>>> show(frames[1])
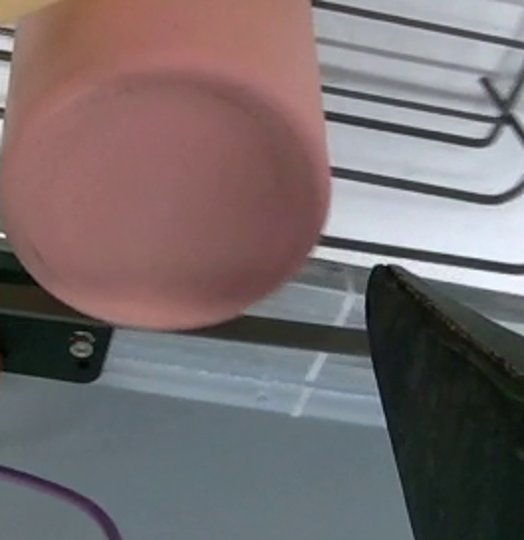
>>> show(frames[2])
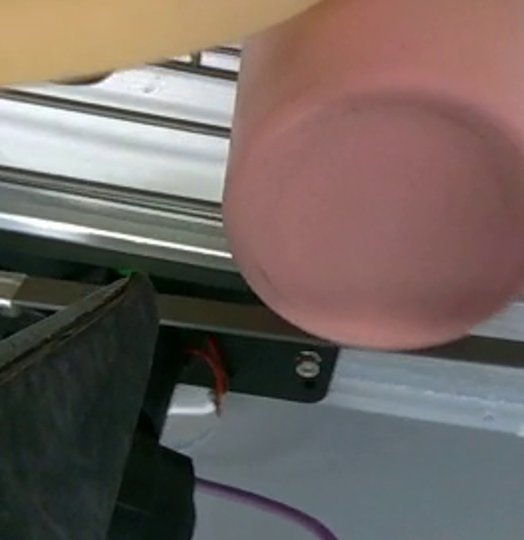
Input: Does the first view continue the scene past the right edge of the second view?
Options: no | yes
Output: yes
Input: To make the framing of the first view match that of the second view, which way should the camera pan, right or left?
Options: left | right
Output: left
